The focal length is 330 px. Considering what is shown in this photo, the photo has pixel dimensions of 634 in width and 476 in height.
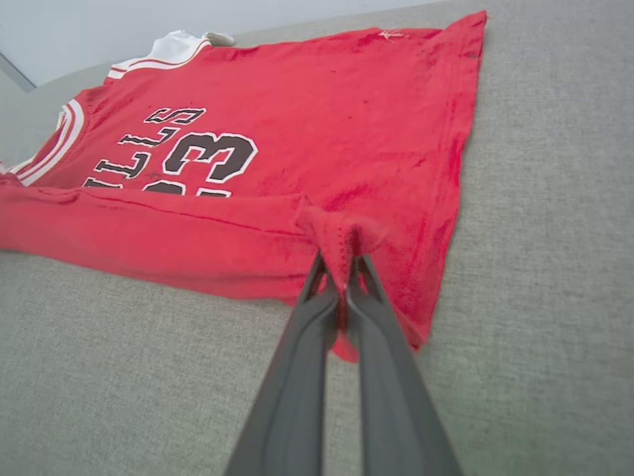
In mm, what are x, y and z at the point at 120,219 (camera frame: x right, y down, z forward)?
(-120, -12, 203)

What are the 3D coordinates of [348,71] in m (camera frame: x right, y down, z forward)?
(0.025, -0.137, 0.260)

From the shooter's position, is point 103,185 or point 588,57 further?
point 103,185

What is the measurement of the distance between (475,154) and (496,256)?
0.218 feet

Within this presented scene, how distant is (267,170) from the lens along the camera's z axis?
0.219 m

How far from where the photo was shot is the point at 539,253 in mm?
143

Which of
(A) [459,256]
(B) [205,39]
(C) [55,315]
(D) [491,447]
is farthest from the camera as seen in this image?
(B) [205,39]

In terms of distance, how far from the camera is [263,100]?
0.270m

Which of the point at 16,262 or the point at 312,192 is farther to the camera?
the point at 16,262

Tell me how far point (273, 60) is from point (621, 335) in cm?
32.8

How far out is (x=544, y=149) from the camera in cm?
16.9

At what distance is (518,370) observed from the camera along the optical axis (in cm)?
12.5

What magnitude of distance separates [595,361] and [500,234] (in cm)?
6.5

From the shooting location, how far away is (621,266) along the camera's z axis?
0.130 metres

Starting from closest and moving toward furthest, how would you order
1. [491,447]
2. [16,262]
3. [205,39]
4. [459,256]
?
[491,447] → [459,256] → [16,262] → [205,39]

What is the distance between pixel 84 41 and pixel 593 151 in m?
0.989

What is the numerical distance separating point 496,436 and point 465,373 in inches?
0.96

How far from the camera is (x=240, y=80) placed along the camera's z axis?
0.995 feet

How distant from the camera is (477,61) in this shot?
0.219m

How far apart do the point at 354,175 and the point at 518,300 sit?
110mm

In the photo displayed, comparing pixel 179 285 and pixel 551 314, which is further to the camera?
pixel 179 285

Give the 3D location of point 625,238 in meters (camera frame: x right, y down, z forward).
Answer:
(0.141, 0.000, 0.134)

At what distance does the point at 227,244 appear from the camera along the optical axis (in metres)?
0.171
